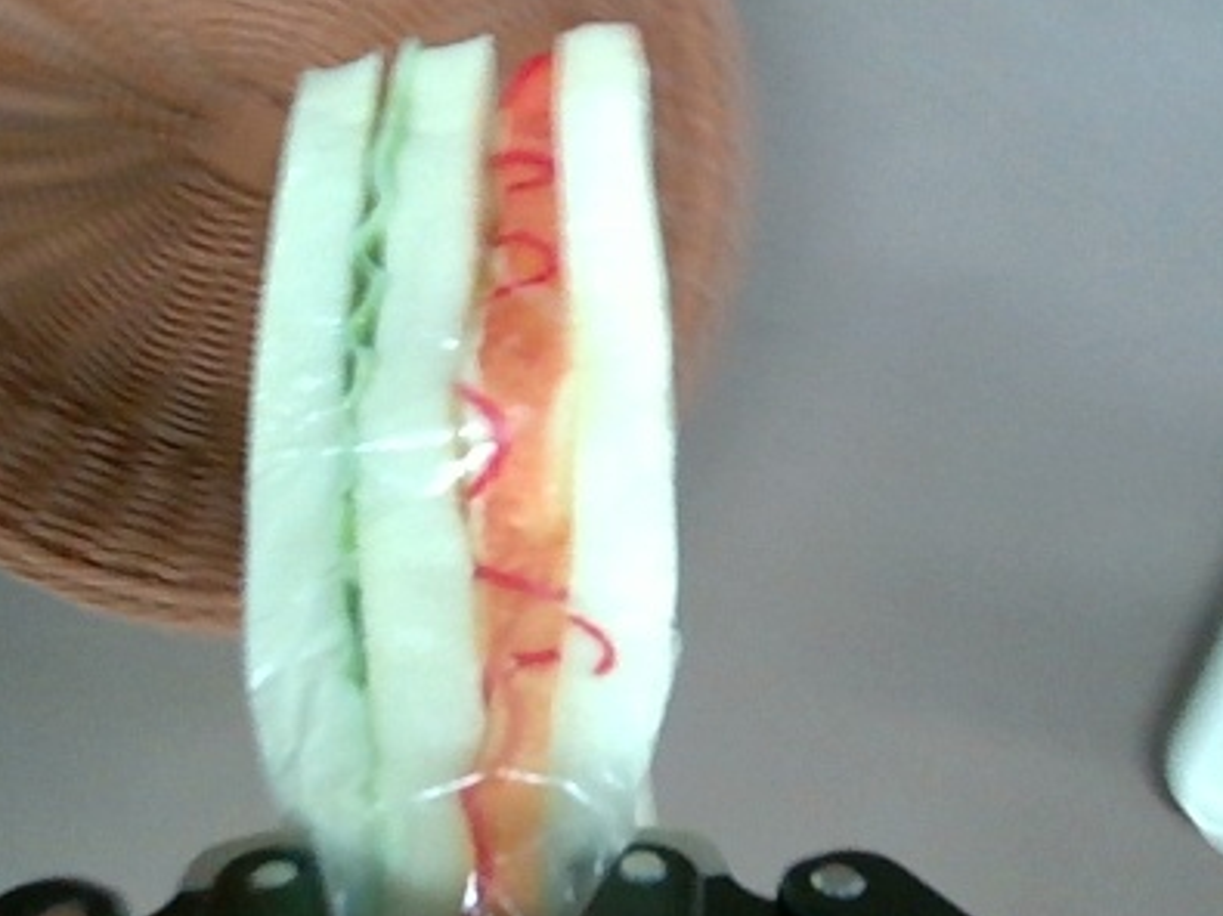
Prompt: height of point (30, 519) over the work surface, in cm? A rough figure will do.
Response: 5

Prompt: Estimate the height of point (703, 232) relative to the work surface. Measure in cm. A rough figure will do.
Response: 6

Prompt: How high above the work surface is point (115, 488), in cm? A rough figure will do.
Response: 3

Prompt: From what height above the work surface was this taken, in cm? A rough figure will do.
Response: 39

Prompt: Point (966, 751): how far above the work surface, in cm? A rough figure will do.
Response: 0

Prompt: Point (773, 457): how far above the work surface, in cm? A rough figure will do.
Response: 0

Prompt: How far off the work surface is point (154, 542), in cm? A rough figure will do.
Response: 4

